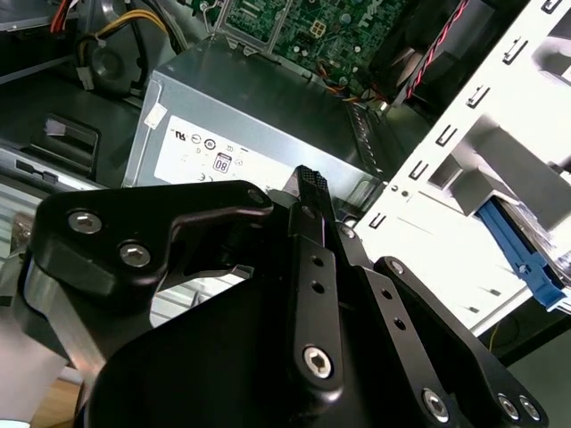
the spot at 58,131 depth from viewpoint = 21cm.
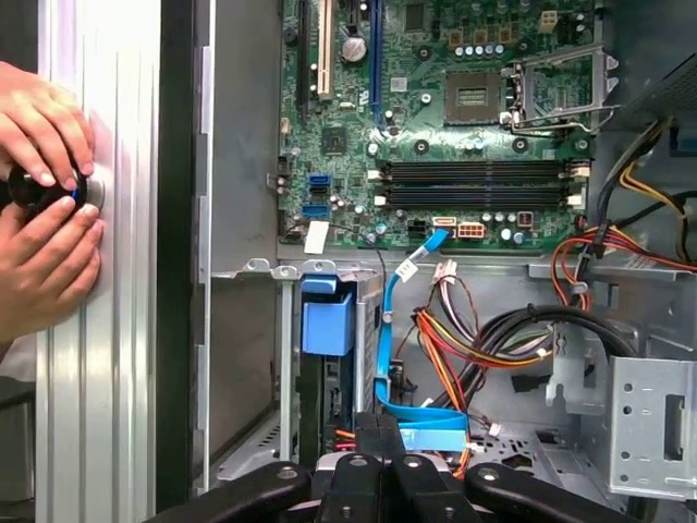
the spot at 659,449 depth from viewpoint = 18cm.
